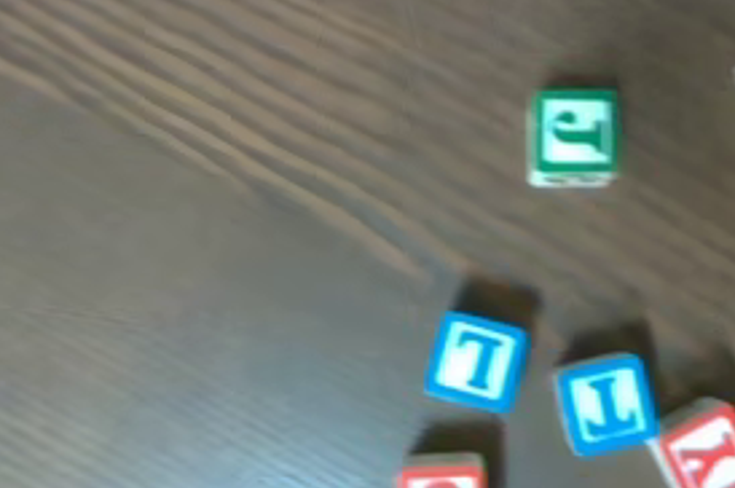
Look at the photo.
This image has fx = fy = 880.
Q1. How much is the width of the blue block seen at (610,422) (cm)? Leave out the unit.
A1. 3.2

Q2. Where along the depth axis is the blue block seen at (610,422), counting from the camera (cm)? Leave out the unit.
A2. 30.8

